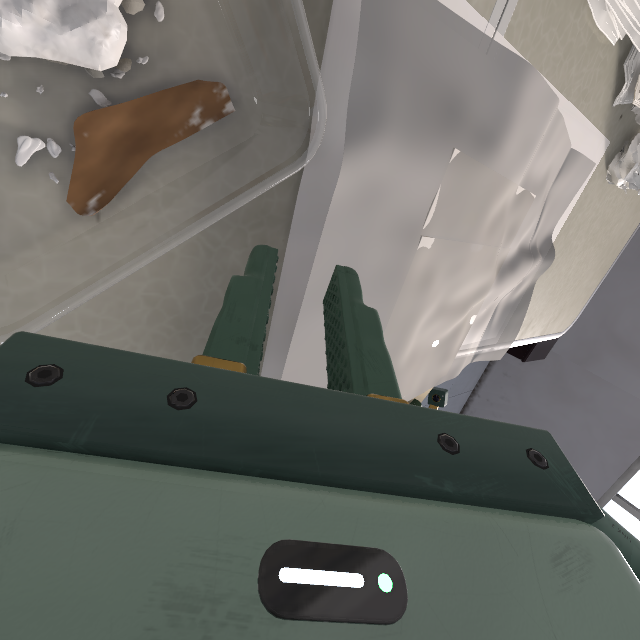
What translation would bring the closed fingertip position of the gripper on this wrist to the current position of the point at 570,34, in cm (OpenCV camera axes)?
(20.0, -20.0, 11.2)

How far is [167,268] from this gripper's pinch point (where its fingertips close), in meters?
0.078

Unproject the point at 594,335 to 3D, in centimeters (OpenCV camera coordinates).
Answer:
(166.1, 9.4, 207.3)

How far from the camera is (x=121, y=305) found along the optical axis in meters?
0.176

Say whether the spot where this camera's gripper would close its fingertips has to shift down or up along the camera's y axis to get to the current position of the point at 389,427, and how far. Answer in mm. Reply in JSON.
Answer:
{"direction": "down", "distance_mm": 40}

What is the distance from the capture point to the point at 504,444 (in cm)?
7.1

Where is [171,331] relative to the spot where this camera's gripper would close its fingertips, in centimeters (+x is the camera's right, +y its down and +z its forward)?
(-7.9, 2.6, 4.8)

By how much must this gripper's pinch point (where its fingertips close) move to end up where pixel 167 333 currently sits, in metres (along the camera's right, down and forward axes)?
(-0.081, 0.027, 0.048)

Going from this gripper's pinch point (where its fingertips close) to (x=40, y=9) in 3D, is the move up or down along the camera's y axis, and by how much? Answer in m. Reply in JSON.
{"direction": "up", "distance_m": 0.071}

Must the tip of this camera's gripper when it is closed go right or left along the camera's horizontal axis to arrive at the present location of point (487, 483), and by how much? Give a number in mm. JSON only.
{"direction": "right", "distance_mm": 38}

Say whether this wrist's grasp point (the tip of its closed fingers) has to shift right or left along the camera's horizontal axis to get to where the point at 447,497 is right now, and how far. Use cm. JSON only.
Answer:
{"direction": "right", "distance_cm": 3.0}

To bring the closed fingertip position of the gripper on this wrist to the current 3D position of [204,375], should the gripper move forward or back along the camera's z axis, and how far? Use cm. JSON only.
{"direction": "back", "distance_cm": 8.9}

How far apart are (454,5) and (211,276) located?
20.9cm

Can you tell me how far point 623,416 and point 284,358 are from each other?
253.4cm

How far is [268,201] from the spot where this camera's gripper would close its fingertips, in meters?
0.066

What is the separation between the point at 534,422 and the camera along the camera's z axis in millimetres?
2354

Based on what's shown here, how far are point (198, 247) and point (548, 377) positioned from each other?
2657 mm

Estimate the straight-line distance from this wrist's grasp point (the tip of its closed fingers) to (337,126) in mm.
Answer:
97

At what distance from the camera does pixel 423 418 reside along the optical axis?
0.231ft

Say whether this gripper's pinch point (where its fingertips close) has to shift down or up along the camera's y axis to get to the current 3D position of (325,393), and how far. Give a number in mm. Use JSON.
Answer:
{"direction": "down", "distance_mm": 34}
